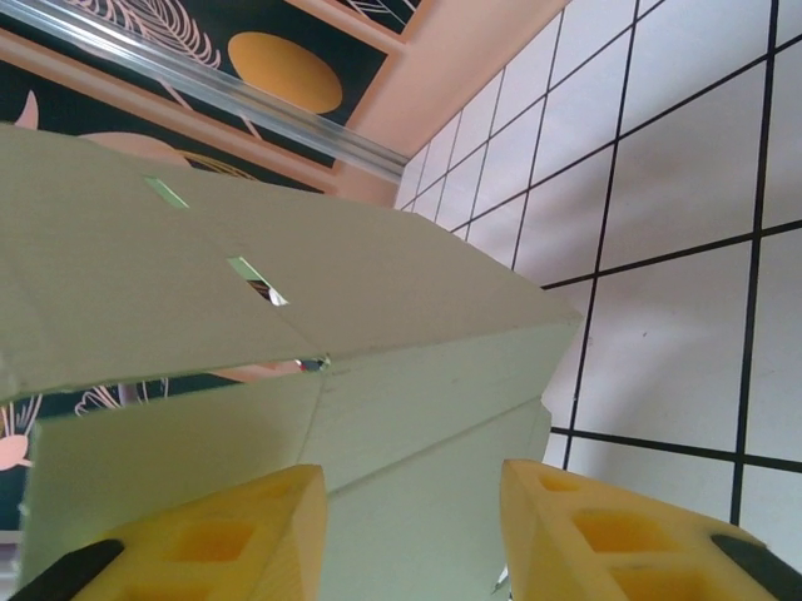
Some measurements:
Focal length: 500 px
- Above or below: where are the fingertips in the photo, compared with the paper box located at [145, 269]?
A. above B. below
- B
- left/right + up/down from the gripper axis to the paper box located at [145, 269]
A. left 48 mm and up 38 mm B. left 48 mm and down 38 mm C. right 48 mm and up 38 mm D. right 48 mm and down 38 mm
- A
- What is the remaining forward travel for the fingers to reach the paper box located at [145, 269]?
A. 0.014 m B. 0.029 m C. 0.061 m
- A
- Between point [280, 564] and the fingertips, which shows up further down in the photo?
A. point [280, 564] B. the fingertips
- A
